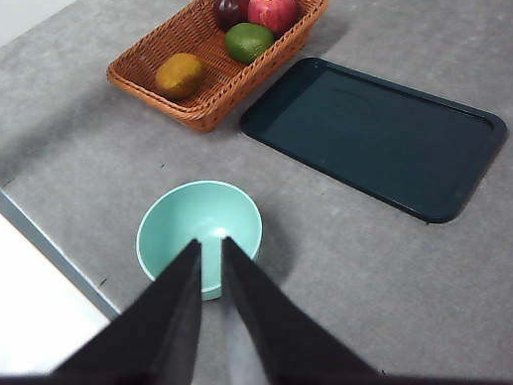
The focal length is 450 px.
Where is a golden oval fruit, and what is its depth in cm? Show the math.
Location: (180, 76)
Opposite edges: (164, 61), (195, 92)
Apparent size = √((195 - 164)² + (92 - 61)²) = 44 px
Actual size ≈ 6.0 cm
Distance = focal length × actual size / apparent size = 450 × 6.0 / 44 = 61.4 cm
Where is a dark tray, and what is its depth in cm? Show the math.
Location: (375, 136)
Opposite edges: (276, 81), (482, 178)
Apparent size = √((482 - 276)² + (178 - 81)²) = 228 px
Actual size ≈ 26.9 cm
Distance = focal length × actual size / apparent size = 450 × 26.9 / 228 = 53.1 cm
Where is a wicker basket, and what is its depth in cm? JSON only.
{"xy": [182, 48], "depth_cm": 67.8}
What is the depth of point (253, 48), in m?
0.60
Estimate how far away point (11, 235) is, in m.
0.53
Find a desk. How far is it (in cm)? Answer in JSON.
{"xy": [64, 147], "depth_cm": 61.5}
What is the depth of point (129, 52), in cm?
63.0
